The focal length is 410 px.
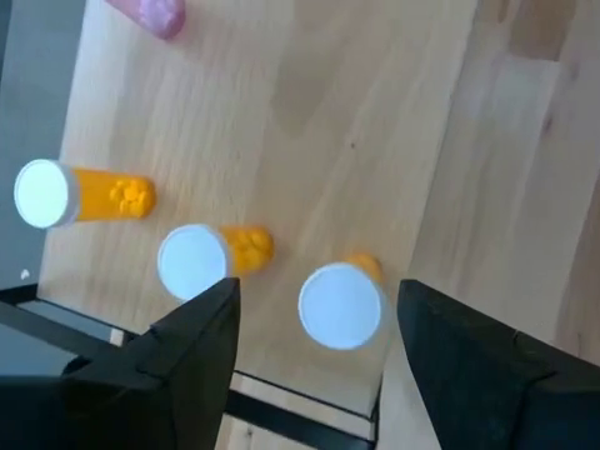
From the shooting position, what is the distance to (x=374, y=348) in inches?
7.34

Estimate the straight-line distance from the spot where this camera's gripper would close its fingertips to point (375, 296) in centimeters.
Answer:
2.0

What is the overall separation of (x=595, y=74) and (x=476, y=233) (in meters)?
0.14

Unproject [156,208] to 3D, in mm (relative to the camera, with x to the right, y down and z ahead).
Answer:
(-75, -9, 210)

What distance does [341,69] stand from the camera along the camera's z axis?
7.26 inches

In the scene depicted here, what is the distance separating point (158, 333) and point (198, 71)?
0.535ft

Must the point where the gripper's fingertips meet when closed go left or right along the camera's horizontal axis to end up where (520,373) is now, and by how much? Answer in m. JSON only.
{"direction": "right", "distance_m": 0.026}

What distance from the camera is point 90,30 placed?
214 millimetres

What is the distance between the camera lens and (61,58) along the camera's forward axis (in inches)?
51.56

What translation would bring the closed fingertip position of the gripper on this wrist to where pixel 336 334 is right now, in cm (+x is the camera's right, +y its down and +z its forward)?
(0.4, 1.4, 1.6)

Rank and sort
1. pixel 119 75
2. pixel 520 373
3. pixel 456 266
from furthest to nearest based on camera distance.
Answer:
pixel 456 266 → pixel 119 75 → pixel 520 373

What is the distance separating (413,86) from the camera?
178 mm

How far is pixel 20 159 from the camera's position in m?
1.36

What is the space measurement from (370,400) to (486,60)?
0.850ft

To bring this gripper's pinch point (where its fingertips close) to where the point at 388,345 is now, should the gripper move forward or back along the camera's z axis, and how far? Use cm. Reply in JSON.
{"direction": "forward", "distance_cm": 7.6}

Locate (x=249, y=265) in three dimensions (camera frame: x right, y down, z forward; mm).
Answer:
(-22, 17, 174)

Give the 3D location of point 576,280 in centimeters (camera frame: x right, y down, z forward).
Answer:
(20.2, 4.1, 29.8)

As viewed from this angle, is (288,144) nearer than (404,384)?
Yes

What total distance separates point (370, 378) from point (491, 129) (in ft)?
0.71

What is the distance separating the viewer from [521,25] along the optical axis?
0.30m

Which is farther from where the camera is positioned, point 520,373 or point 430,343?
point 430,343

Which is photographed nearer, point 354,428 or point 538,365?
point 538,365

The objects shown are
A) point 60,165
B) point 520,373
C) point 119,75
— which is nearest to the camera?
point 520,373

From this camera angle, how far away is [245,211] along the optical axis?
7.80 inches

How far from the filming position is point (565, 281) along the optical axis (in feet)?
0.98

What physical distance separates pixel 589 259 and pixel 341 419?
0.752ft

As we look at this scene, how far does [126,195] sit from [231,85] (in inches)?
2.91
